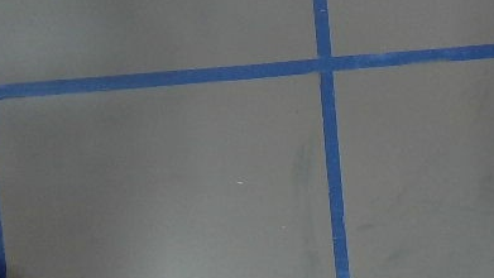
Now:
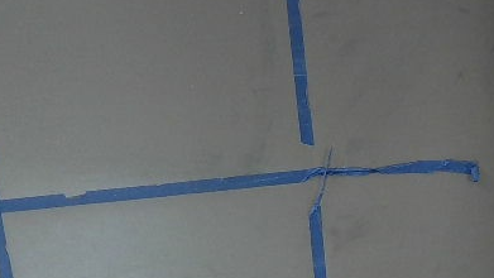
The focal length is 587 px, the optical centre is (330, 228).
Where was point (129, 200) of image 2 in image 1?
out of view
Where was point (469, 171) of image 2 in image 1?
out of view
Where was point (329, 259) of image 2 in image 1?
out of view
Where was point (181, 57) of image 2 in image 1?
[221, 271]
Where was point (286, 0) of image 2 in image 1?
[330, 214]
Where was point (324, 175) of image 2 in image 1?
out of view
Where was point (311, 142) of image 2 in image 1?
out of view
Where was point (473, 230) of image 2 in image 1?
out of view
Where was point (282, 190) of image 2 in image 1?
out of view
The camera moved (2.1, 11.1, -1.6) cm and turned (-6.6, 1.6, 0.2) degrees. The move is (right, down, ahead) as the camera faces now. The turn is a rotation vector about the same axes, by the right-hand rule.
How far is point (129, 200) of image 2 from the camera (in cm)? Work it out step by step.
Match in image 1: out of view, so can't triangulate
Depth by eye ≈ 45.4 cm
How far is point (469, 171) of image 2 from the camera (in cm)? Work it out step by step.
Match in image 1: out of view, so can't triangulate
Depth by eye ≈ 47.1 cm
